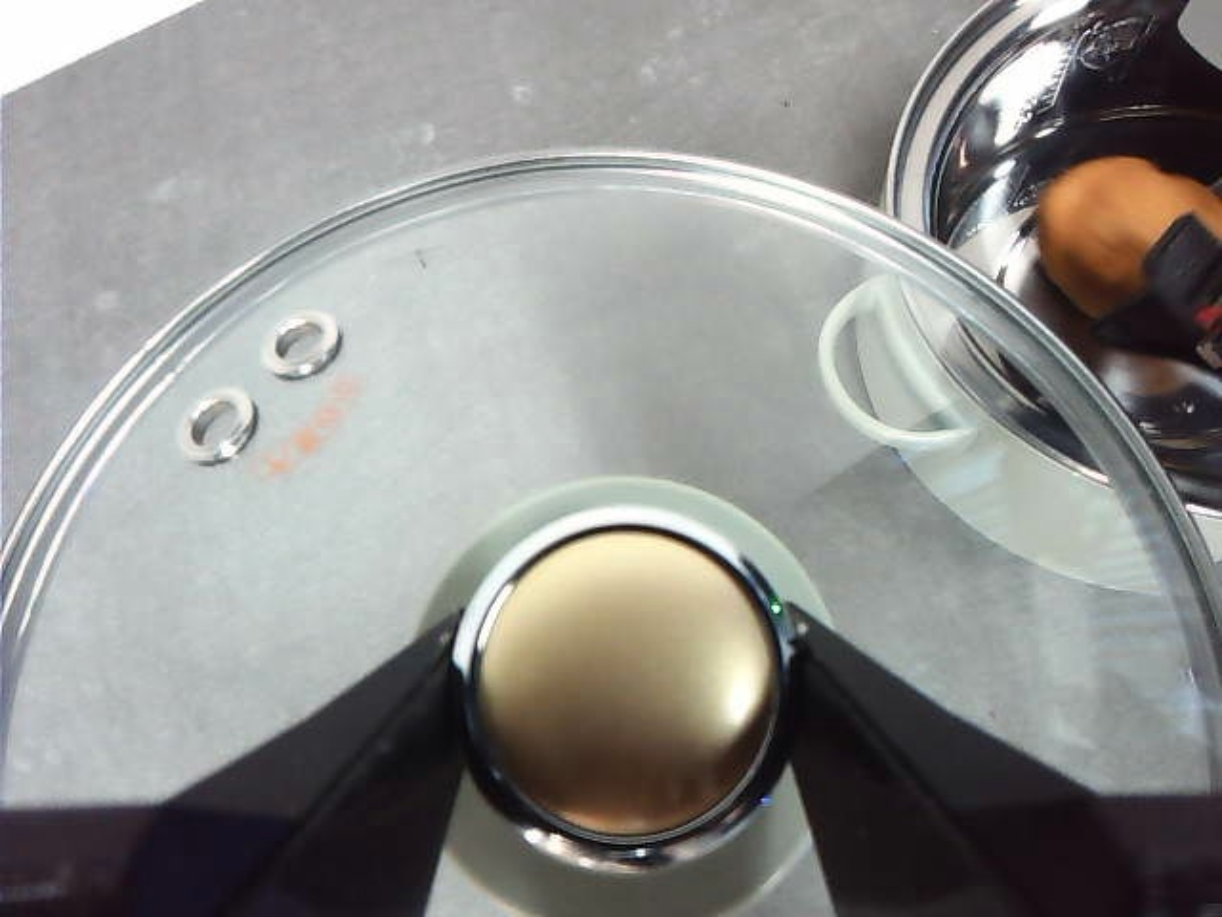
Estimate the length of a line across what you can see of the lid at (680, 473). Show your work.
Physical size ~ 21.4 cm
Edges: (40, 482), (1157, 468)
Size in the image = sqrt((1157 - 40)**2 + (482 - 468)**2) = 1117 px
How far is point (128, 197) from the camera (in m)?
0.619
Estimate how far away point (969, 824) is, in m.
0.074
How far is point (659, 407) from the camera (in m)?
0.444
